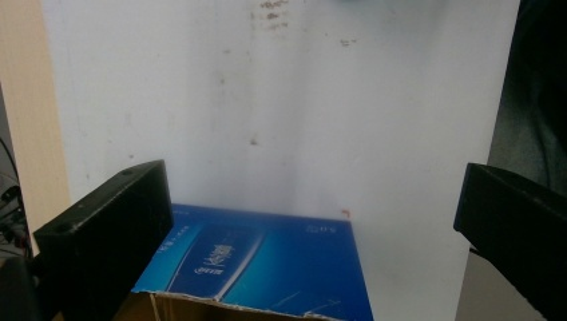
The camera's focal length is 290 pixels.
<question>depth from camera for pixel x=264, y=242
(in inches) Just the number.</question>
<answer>11.1</answer>
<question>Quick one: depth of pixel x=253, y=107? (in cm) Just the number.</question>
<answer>32.5</answer>
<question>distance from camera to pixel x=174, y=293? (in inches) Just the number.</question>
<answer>8.0</answer>
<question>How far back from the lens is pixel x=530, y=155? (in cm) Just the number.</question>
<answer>38.6</answer>
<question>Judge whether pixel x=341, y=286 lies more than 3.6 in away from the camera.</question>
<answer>Yes</answer>
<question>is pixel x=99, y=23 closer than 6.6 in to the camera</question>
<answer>No</answer>
